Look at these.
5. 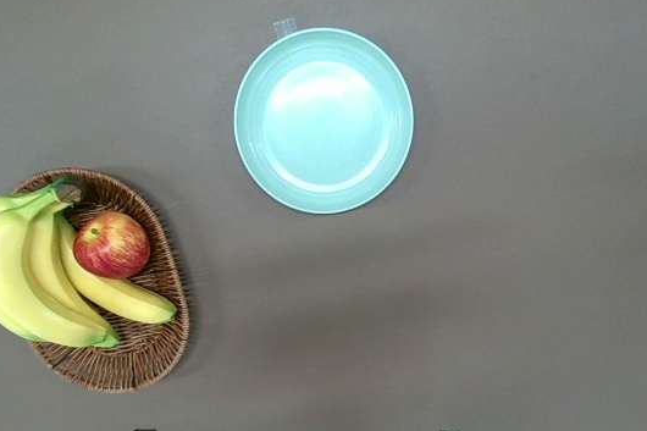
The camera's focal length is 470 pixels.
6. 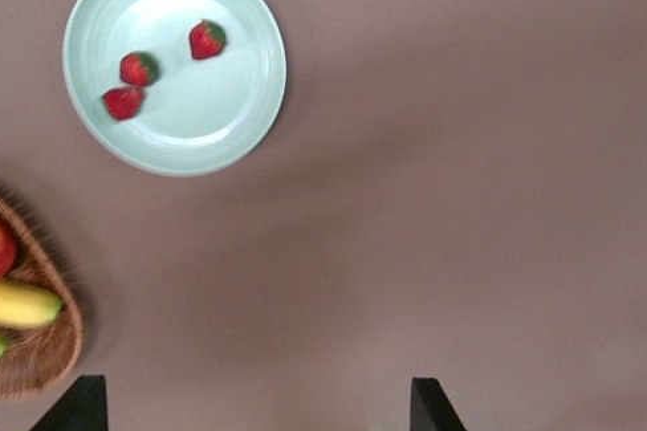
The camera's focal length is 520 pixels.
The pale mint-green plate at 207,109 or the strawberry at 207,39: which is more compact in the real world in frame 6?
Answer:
strawberry
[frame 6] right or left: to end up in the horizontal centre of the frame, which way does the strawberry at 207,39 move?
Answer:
right
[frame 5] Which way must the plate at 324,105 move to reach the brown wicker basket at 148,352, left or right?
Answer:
left
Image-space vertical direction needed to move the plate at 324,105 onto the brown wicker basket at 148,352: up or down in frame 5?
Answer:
down
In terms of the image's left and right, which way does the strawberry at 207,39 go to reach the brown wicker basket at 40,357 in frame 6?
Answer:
left
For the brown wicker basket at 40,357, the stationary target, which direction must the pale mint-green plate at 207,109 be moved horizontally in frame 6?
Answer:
left
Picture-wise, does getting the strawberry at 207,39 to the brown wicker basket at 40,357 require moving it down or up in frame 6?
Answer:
down
